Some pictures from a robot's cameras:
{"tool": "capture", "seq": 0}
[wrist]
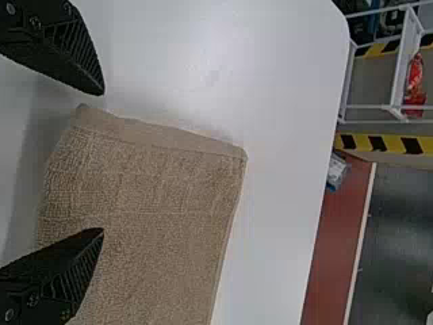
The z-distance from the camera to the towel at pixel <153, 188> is 0.221 meters.
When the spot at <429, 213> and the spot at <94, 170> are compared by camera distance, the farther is the spot at <429, 213>.
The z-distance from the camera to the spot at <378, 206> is 2.978 meters.
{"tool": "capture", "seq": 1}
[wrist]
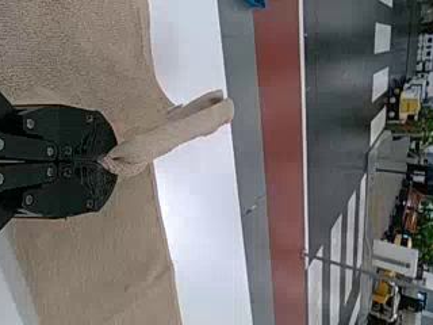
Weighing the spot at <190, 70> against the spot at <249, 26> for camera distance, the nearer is the spot at <190, 70>.
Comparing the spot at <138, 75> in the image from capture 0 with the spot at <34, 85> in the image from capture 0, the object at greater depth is the spot at <138, 75> in the image from capture 0.
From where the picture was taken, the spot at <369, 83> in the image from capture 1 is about 5.573 meters away.
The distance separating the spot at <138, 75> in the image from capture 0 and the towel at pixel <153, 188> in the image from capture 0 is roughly 0.086 meters.
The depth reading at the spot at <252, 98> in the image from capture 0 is 0.302 meters.
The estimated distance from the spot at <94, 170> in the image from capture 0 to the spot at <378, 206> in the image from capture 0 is 3.312 meters.
